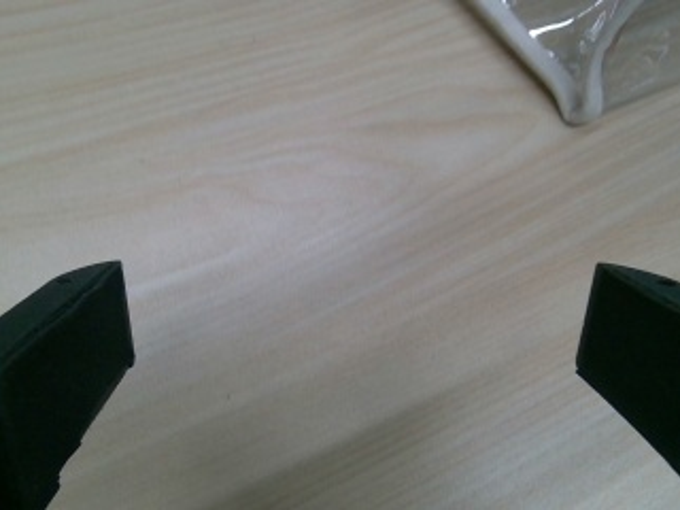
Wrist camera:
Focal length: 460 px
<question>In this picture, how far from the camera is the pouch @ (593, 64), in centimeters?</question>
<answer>19.7 centimeters</answer>
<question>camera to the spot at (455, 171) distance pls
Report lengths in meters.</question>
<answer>0.169 meters</answer>
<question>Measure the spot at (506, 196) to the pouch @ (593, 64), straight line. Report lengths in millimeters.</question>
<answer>81 millimeters</answer>
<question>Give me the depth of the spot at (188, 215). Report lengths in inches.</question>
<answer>5.9 inches</answer>
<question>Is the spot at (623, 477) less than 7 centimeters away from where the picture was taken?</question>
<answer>No</answer>
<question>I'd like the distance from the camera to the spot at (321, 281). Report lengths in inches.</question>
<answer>5.7 inches</answer>
